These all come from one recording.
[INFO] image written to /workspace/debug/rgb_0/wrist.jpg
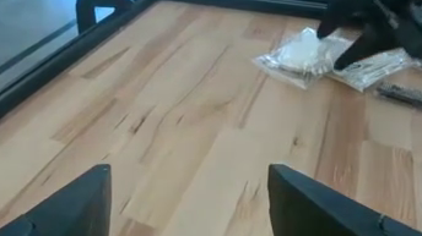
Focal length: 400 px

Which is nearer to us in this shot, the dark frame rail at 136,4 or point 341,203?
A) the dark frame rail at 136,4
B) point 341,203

B

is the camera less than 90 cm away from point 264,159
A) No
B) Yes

B

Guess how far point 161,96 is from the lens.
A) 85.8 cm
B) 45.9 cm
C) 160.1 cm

B

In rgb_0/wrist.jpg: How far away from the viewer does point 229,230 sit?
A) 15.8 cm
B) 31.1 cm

B

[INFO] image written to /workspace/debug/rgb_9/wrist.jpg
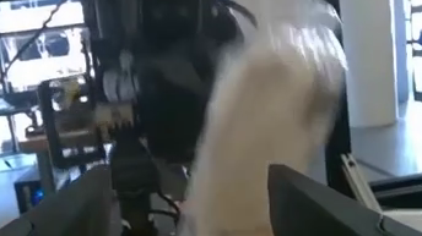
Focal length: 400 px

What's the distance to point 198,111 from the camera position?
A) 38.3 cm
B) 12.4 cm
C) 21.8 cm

C

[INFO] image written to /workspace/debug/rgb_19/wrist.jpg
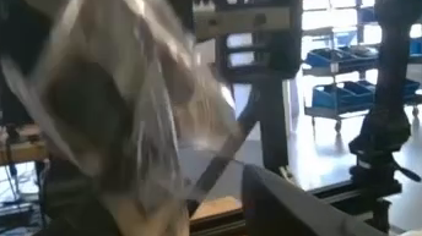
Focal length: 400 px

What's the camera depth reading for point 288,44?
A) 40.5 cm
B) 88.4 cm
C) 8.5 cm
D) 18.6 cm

D

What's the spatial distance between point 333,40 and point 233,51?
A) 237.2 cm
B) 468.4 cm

B

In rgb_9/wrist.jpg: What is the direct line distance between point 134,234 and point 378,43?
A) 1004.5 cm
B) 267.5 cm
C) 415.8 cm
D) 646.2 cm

C

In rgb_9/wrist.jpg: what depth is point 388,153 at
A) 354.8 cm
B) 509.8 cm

A

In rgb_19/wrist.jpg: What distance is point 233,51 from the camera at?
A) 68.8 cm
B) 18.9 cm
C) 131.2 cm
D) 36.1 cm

B

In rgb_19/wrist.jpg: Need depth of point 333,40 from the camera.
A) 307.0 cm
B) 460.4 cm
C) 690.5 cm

B

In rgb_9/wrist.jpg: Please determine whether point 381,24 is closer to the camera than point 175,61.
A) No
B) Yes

A

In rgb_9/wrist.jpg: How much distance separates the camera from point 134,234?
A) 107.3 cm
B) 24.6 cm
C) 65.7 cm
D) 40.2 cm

C

